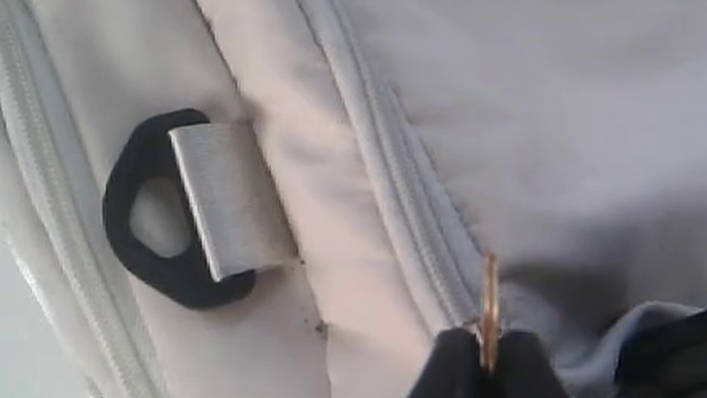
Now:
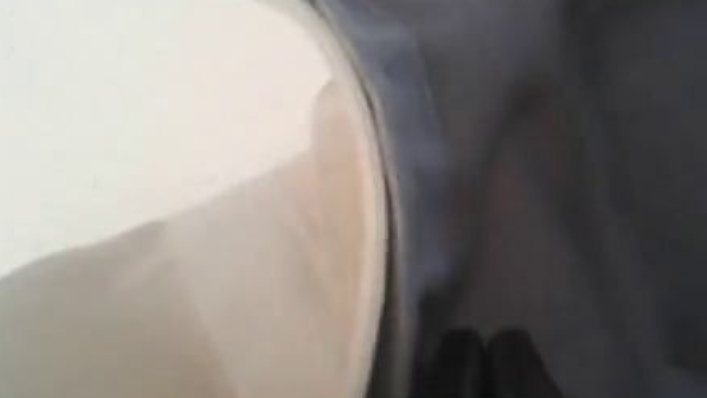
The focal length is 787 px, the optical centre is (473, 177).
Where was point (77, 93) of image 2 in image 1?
out of view
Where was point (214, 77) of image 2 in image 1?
out of view
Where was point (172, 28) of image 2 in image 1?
out of view
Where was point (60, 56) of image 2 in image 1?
out of view
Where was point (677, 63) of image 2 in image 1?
out of view
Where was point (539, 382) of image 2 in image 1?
on the gripper
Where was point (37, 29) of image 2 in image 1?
out of view
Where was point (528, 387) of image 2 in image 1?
on the gripper
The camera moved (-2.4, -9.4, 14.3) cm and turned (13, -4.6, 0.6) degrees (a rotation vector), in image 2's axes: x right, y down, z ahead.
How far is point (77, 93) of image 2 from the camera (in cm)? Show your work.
Match in image 1: out of view, so can't triangulate
Estimated depth ≈ 32.3 cm
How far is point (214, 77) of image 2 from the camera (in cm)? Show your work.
Match in image 1: out of view, so can't triangulate
Estimated depth ≈ 32.4 cm
